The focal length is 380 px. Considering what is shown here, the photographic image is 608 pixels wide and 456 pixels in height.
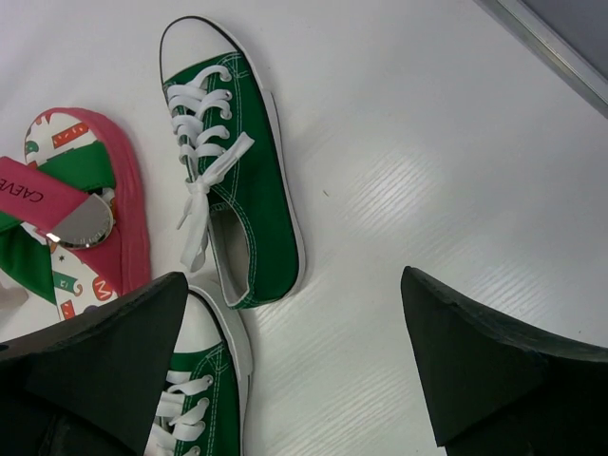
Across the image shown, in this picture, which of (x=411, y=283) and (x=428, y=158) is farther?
(x=428, y=158)

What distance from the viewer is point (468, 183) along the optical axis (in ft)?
0.979

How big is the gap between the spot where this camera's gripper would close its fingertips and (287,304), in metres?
0.188

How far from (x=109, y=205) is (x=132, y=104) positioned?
0.112 m

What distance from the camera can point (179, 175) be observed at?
1.180ft

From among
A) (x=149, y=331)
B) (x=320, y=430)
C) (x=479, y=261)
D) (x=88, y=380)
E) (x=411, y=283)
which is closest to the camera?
(x=88, y=380)

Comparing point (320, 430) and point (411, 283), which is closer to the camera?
point (411, 283)

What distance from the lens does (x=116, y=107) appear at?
0.380 metres

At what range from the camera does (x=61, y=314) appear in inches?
13.43

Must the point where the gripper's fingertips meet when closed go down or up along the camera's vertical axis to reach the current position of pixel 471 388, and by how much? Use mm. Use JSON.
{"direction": "down", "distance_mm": 18}

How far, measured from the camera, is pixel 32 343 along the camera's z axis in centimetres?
8.0

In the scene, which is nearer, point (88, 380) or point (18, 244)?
point (88, 380)

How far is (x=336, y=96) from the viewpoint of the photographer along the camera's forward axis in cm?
32.5

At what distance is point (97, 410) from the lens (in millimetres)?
87

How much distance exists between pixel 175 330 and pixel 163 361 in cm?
1.4

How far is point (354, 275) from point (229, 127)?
0.158 m

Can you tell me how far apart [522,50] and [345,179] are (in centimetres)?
17.2

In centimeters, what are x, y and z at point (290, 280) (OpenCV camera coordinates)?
(-1.2, 4.0, 29.9)

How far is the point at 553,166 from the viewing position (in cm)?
28.5

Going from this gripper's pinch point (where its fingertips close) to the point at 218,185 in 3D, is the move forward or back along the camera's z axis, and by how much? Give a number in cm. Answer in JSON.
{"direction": "forward", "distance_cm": 12.8}

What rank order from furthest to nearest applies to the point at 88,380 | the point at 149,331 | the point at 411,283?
the point at 411,283
the point at 149,331
the point at 88,380

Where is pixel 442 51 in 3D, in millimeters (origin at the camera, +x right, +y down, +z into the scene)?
(112, -147, 306)

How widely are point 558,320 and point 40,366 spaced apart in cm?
32.3

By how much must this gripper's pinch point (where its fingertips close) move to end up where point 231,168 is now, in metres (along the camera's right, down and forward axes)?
(-0.052, -0.066, 0.138)

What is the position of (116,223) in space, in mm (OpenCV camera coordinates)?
(-170, -6, 335)

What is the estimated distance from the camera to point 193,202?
0.850 feet

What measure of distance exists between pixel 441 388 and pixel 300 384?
24.0 centimetres
